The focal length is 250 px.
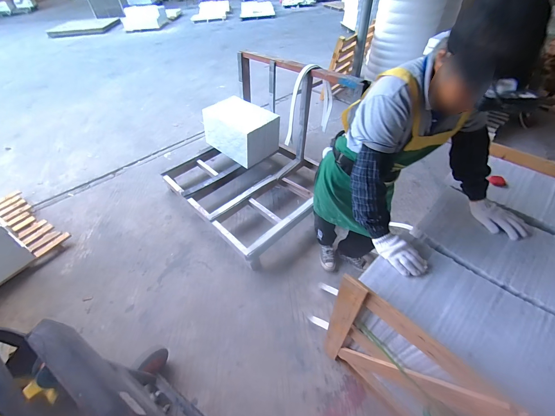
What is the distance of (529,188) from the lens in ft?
3.523

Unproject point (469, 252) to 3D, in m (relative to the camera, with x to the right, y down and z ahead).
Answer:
(0.667, 0.153, 0.868)

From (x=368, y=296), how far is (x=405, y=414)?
860 mm

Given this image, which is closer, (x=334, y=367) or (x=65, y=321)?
(x=334, y=367)

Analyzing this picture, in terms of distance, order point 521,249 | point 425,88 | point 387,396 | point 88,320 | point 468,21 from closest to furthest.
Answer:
point 468,21 < point 425,88 < point 521,249 < point 387,396 < point 88,320

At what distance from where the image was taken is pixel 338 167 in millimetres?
1015

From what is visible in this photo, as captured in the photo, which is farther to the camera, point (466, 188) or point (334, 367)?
point (334, 367)

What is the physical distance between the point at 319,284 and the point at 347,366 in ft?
1.531

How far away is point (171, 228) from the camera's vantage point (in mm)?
1988

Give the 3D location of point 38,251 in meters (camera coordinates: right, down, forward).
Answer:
(-1.788, 0.324, 1.864)

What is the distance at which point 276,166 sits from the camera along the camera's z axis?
2474 mm

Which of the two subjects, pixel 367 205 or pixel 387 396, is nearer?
pixel 367 205

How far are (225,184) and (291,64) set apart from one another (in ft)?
3.588

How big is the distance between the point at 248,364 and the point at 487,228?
1.254 meters

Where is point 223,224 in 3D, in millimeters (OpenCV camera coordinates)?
(-417, 124, 1942)

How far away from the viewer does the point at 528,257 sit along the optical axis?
0.838 meters

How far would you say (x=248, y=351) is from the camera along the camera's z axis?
4.398 ft

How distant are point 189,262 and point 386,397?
136.7 centimetres

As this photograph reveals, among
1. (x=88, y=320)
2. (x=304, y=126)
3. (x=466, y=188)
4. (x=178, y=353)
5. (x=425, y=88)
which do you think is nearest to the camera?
(x=425, y=88)

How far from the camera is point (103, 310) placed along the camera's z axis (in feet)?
5.193

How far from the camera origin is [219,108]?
210.9cm

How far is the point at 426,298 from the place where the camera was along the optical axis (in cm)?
76.0

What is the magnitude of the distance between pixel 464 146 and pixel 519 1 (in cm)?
49.9
